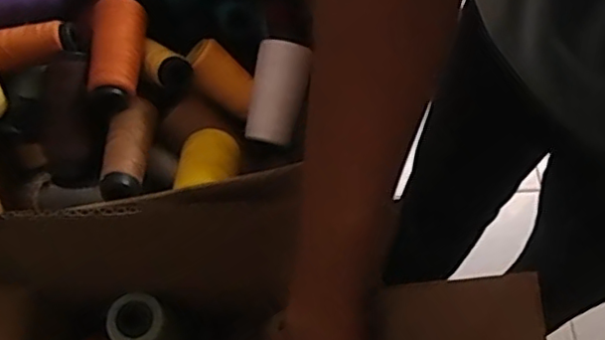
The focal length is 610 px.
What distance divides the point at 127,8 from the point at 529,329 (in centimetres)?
45.5

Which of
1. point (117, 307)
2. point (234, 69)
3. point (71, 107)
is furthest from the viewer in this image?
point (234, 69)

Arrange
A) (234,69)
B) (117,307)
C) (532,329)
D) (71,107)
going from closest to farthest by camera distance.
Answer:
(532,329), (117,307), (71,107), (234,69)

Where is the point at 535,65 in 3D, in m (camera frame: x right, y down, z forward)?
(0.184, -0.083, 0.485)

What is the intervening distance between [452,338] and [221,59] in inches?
13.90

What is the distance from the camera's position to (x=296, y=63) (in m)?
0.60

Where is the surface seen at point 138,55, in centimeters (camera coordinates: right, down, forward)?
(-15.5, -10.8, 58.1)

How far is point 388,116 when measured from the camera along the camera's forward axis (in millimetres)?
344

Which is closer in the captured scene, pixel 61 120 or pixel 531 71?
pixel 531 71

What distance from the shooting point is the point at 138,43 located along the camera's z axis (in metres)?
0.59

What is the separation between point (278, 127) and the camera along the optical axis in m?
0.60

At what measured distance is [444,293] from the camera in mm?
454

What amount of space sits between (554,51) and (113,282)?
0.40 meters

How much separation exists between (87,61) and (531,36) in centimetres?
38.4

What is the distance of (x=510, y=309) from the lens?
0.43 meters

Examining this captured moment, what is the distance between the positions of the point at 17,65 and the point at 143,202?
287 millimetres

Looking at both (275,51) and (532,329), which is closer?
(532,329)

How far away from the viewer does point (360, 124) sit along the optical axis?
1.135 ft

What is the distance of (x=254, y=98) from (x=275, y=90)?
24mm

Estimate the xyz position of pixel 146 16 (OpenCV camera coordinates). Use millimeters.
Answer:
(-155, -152, 611)

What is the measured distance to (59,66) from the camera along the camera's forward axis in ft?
1.85

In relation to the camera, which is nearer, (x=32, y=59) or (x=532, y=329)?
(x=532, y=329)

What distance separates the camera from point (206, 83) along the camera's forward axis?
618mm
